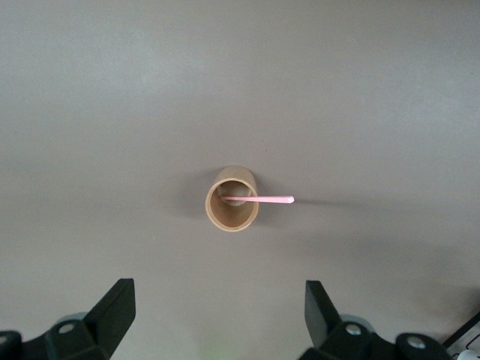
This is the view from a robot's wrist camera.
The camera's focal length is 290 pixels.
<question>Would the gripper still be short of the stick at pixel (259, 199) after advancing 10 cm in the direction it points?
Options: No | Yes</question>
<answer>Yes</answer>
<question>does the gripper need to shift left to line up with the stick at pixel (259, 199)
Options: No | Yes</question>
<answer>No</answer>
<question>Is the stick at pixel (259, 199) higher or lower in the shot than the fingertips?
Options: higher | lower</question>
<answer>higher</answer>
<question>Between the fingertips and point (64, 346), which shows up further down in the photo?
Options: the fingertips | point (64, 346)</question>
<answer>point (64, 346)</answer>
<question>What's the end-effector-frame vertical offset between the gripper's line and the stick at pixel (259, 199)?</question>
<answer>Up by 0.5 cm</answer>
